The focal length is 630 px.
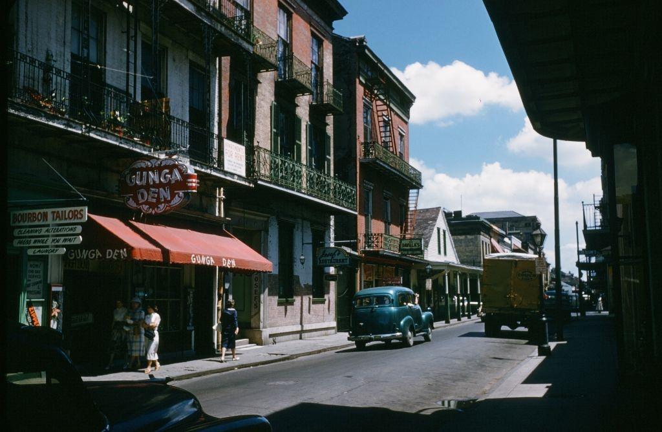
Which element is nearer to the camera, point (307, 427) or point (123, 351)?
point (307, 427)

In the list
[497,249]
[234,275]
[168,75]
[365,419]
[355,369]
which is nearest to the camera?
[365,419]

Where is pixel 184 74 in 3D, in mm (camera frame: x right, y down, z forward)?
(-4148, -4020, 17891)

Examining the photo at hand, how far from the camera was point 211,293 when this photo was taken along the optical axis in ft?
61.9

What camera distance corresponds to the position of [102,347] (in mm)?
14586

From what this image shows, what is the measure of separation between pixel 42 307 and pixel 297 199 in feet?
38.2

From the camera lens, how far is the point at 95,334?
14.6 metres

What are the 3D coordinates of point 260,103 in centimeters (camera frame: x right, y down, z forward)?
(-245, -388, 2188)

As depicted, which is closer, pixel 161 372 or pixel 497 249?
pixel 161 372

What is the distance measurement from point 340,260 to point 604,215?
1481cm

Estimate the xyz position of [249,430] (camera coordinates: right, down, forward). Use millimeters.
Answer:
(-508, 1341, 3953)

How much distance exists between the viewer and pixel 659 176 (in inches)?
257

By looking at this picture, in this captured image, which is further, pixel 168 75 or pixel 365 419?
pixel 168 75

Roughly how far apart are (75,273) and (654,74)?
12434 millimetres

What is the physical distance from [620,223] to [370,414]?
4190mm

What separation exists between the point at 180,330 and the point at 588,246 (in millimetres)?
31251

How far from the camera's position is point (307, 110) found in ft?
83.9

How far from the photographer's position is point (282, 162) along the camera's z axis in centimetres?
2172

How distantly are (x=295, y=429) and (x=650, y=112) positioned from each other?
5435 millimetres

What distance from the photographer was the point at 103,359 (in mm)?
14531

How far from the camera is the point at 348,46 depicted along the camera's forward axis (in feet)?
102

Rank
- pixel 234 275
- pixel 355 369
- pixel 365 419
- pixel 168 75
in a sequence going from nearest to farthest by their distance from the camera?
pixel 365 419 < pixel 355 369 < pixel 168 75 < pixel 234 275

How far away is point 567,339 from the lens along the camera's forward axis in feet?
72.1
